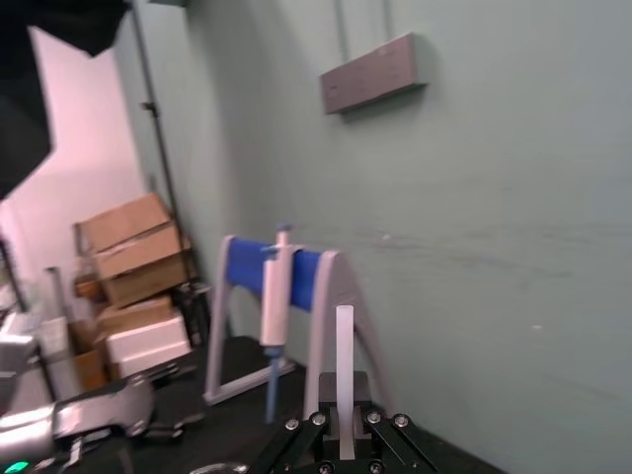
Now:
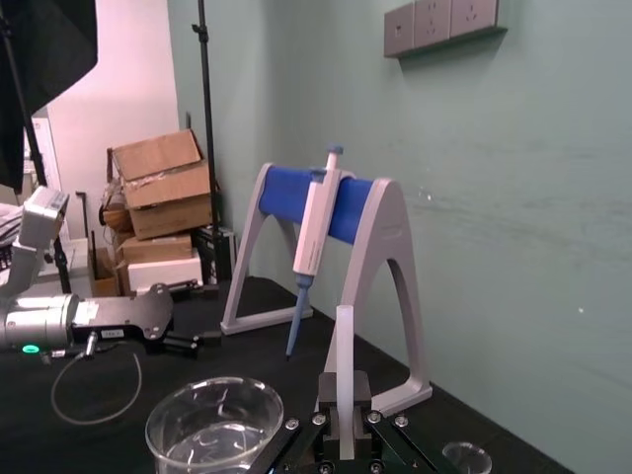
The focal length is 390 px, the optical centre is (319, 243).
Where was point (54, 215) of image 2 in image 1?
[28, 339]
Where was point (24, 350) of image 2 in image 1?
[11, 469]
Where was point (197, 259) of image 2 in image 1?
[177, 318]
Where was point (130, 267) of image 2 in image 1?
[111, 337]
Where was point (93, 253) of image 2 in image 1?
[71, 328]
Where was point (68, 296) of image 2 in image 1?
[51, 407]
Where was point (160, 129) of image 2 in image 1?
[124, 193]
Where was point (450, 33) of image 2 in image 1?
[379, 91]
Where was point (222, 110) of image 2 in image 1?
[183, 169]
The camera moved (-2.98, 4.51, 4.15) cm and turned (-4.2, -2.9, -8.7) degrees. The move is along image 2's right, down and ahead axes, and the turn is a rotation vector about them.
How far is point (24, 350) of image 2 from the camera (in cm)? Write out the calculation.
Match in image 1: (11, 469)
Lens distortion: small
Without the rotation = (11, 469) rotated by (4.2, 2.9, 8.7) degrees = (25, 381)
Disparity in y = 381 - 350 = 31 px
Pixels from centre = 381 - 243 = 138 px
Depth = (focal length * move down - pixels from centre * move ahead) / disparity = (390 * 4.51 - 138 * 4.15) / 31 = (1758.9 - 572.7) / 31 = 1186.2 / 31 = 38.3 cm
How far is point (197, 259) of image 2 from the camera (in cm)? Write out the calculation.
Match in image 1: (177, 318)
Lens distortion: small
Without the rotation = (177, 318) rotated by (4.2, 2.9, 8.7) degrees = (193, 268)
Disparity in y = 268 - 259 = 9 px, too small to triangulate
Estimated depth: about 170.9 cm
